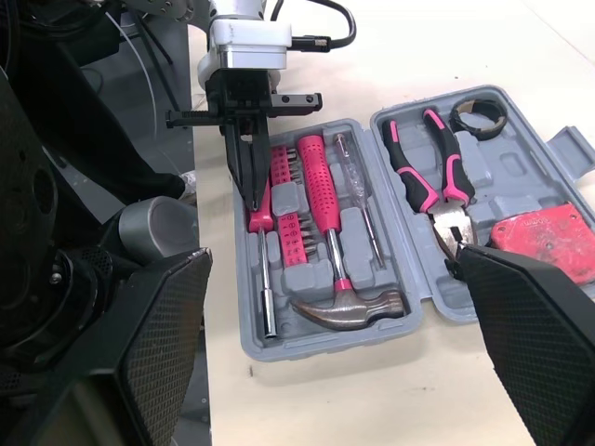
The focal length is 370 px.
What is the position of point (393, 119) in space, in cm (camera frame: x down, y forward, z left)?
(-9.4, 32.8, -8.6)

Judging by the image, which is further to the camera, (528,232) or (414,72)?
(414,72)

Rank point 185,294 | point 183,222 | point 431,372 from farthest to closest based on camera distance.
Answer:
1. point 183,222
2. point 431,372
3. point 185,294

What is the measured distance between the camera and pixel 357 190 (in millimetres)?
290

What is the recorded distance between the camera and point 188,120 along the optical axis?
11.24 inches

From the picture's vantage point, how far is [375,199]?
0.922 feet

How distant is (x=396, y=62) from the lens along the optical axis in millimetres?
396

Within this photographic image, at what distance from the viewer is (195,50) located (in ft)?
1.565

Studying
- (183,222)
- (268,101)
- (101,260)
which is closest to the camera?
(268,101)

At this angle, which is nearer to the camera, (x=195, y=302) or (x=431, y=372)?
(x=195, y=302)

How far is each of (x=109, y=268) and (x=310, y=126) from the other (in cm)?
22.0

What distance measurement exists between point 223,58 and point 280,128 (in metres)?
0.147

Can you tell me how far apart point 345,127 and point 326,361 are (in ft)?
0.653

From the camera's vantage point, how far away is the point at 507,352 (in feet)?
0.255

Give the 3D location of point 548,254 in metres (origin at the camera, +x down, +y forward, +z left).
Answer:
(0.020, 0.228, -0.159)

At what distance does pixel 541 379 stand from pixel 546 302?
1.5 centimetres

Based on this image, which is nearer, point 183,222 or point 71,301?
point 71,301

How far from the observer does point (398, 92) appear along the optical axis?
1.209 feet

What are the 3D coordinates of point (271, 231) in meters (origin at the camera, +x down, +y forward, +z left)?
(0.007, 0.291, 0.021)

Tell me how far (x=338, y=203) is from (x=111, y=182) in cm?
85.6

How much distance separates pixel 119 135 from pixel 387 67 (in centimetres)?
74.8

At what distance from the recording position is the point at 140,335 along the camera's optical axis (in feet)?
0.200

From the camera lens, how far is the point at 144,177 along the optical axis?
39.85 inches
